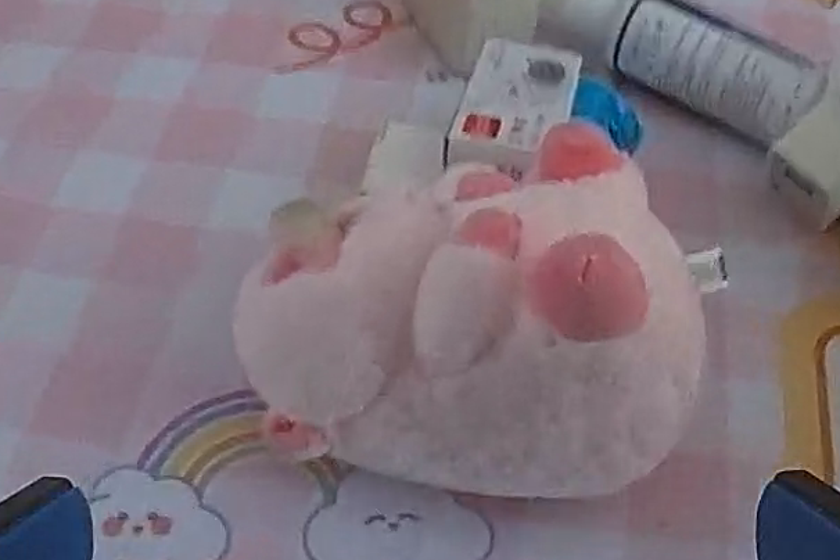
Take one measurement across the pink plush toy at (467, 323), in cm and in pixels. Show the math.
Real size ≈ 7.2 cm
Edges: (429, 190), (518, 495)
Size in the image = √((518 - 429)² + (495 - 190)²) = 318 px
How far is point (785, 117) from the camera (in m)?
0.330
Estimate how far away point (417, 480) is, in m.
0.241
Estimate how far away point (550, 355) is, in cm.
20.2
